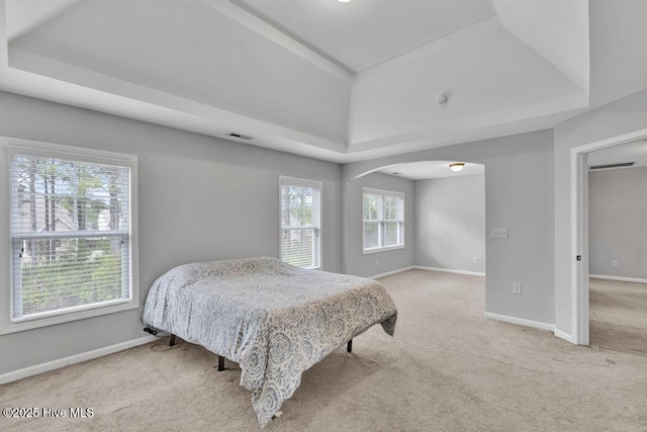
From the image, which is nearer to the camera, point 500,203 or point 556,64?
point 556,64

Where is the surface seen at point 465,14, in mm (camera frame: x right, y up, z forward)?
(1260, 1784, 2619)

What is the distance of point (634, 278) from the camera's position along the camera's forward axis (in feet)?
19.2

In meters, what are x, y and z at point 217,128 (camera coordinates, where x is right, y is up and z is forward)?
(-1.21, 1.00, 3.39)

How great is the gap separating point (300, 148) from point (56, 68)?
2657 millimetres

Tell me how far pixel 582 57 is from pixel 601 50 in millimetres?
168

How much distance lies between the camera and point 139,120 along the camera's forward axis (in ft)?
10.3

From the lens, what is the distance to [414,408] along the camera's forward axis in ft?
6.72

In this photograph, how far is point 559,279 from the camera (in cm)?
330

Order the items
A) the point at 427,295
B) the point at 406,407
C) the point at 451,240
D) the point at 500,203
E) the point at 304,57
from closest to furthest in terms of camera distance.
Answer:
the point at 406,407
the point at 304,57
the point at 500,203
the point at 427,295
the point at 451,240

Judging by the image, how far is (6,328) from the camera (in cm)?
239

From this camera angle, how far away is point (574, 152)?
10.0 ft

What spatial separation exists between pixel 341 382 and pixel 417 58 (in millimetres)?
3258

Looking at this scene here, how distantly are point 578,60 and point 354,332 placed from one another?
9.70 ft

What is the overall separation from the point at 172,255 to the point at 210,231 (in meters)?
0.52

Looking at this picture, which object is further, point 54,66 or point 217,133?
point 217,133

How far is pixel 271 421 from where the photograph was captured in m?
1.91

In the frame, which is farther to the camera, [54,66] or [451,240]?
[451,240]

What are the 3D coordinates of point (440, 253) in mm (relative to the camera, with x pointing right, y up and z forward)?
(2942, -943, 7441)

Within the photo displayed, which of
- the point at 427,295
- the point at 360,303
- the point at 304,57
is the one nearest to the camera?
the point at 360,303

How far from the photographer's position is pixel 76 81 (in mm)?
2305

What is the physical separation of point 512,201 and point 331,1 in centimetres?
311

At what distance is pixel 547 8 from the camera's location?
84.8 inches
